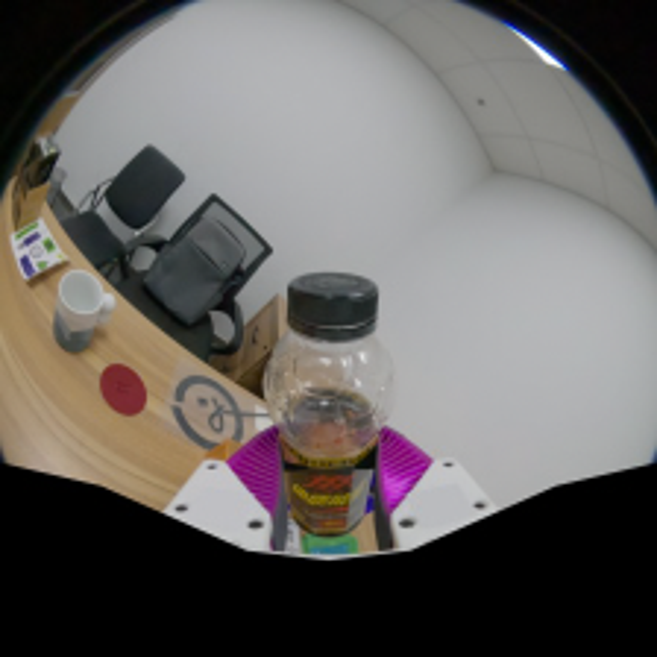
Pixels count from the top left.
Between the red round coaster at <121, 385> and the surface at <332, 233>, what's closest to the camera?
Looks like the red round coaster at <121, 385>.
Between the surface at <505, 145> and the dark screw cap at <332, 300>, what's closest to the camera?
Looks like the dark screw cap at <332, 300>.
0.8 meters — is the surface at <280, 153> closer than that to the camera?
no
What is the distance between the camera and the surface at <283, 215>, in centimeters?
I'd say 140.1 centimeters.
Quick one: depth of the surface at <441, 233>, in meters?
Close to 1.452 meters.
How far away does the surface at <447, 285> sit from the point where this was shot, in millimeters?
Looks like 1178 millimeters.
